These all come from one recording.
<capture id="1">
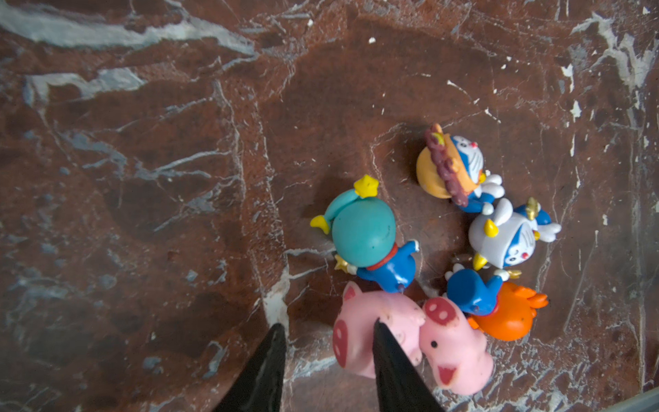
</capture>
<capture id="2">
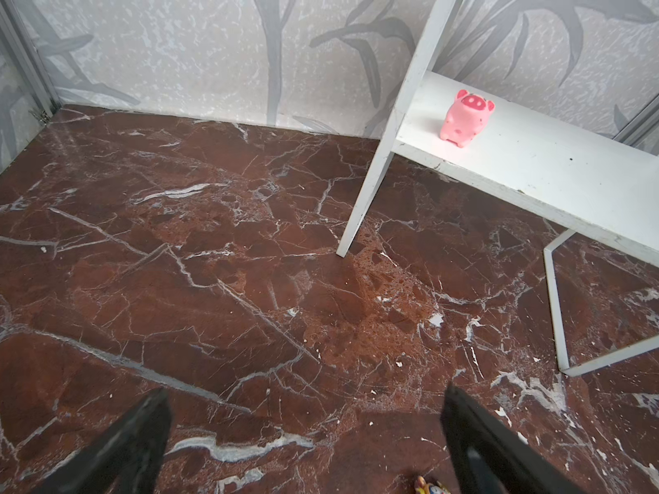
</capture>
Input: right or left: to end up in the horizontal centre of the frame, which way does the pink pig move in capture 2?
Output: left
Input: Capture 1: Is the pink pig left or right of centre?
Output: right
